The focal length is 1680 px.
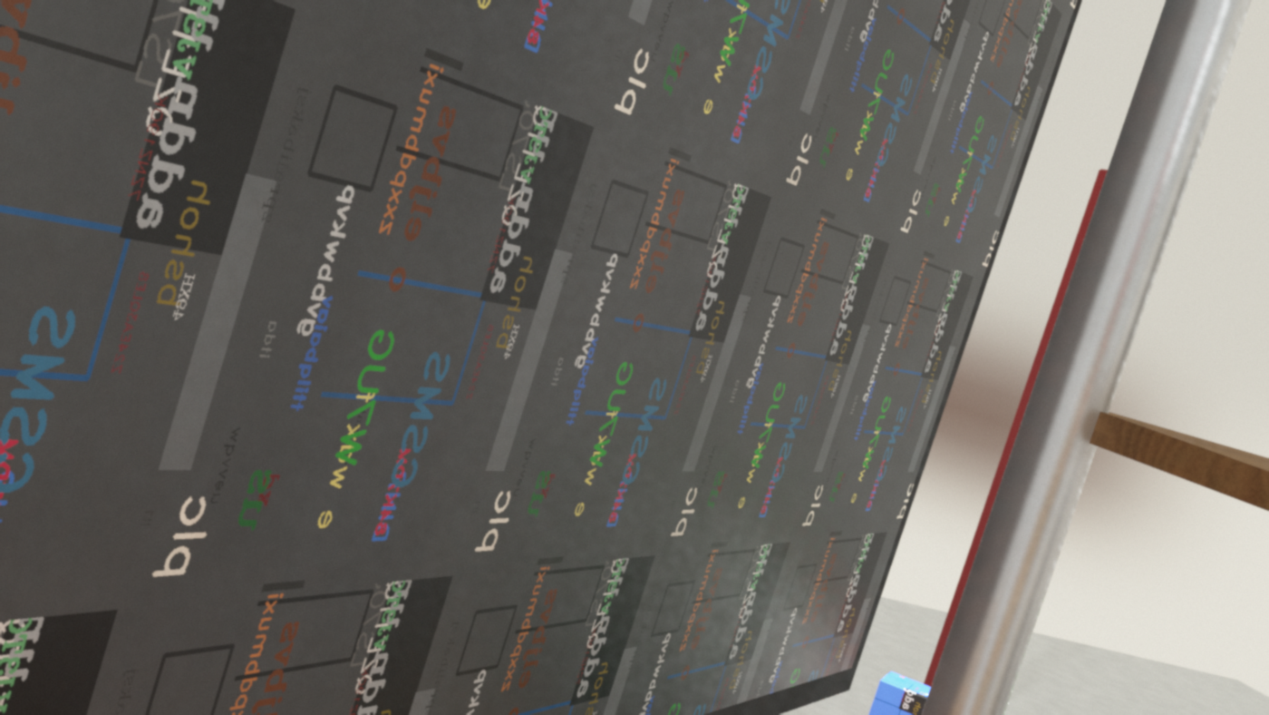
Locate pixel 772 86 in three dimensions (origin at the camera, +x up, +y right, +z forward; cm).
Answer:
(7.2, 3.7, 45.0)

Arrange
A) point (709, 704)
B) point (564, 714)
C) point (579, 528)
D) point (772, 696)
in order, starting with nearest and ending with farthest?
point (579, 528) < point (564, 714) < point (709, 704) < point (772, 696)

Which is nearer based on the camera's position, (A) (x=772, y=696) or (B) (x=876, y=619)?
(A) (x=772, y=696)

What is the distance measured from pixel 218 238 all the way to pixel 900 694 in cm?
67.2

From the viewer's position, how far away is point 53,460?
26.6 centimetres

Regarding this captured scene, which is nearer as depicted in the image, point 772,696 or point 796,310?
point 796,310

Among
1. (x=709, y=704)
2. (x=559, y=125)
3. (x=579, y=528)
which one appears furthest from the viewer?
(x=709, y=704)

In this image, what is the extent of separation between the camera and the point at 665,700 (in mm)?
524

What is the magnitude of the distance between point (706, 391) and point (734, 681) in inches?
5.53

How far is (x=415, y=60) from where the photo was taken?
314mm

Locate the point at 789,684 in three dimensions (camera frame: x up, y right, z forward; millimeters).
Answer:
(-122, 58, 627)

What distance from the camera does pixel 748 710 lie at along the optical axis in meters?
0.60

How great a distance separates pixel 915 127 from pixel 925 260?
0.224ft

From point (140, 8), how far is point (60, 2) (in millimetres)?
15

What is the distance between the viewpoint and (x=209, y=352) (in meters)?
0.29

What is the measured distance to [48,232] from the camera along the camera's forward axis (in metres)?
0.25

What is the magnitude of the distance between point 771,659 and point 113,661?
0.34 m

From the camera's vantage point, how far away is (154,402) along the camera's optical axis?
0.28 metres

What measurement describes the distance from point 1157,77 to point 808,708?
3834 mm

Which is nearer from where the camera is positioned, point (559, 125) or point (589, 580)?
point (559, 125)

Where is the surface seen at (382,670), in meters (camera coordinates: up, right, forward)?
(-0.069, -0.056, 0.372)

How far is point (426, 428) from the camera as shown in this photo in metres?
0.36

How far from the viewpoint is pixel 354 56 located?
0.978ft
